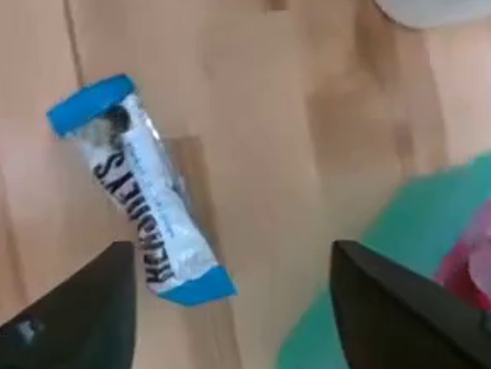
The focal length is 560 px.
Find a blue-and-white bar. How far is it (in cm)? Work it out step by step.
Pixel: (145, 216)
Opposite edges: (83, 87), (191, 304)
Size in pixels = sqrt((191 - 83)^2 + (304 - 87)^2) = 242 px
Physical size: about 9.0 cm
Distance = focal length * physical size / size in pixels = 560 * 9.0 / 242 = 20.8 cm
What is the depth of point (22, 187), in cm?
20.6
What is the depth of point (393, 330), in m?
0.082
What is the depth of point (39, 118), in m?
0.207
